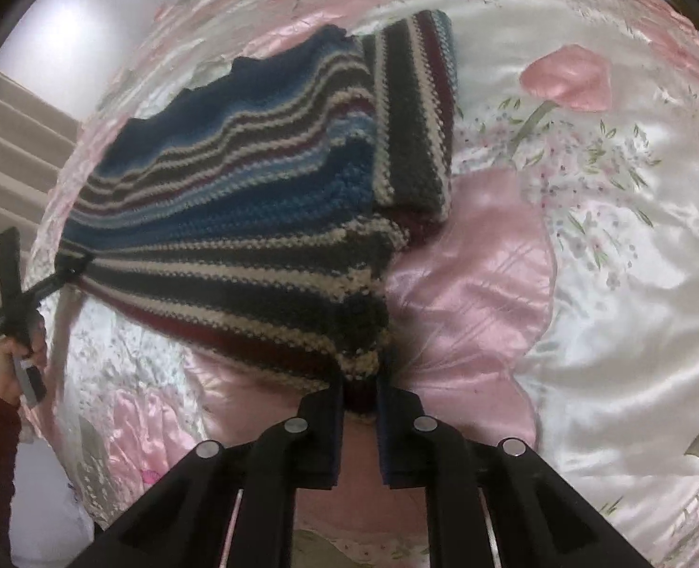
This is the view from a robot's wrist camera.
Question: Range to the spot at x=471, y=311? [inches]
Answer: 3.7

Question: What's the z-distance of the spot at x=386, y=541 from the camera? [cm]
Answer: 9.2

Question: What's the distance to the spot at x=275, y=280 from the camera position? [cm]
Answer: 13.3

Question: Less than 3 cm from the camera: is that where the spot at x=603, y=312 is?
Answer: nope

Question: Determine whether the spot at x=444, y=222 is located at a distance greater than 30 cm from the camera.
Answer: nope

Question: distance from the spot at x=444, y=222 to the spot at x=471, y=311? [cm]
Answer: 3.9

